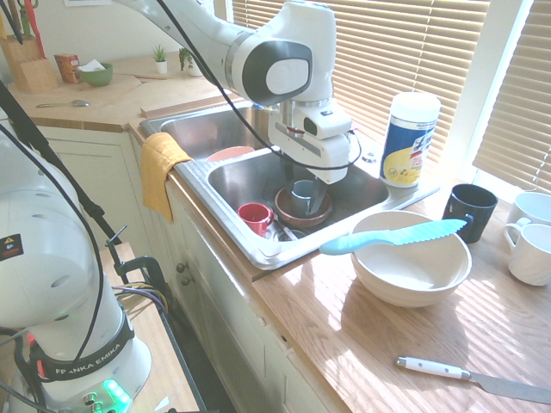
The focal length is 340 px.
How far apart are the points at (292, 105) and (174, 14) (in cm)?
20.4
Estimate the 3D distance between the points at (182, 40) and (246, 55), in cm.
11.1
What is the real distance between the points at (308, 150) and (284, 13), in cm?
20.7
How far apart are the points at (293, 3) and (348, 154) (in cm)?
22.8
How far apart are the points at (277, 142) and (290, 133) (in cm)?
5.3
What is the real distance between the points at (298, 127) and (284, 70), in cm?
11.3
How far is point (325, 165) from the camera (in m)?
0.536
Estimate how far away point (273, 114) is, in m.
0.636
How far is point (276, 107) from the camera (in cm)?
63.0
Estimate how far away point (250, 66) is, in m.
0.431
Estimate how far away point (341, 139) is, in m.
0.530
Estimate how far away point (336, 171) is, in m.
0.543
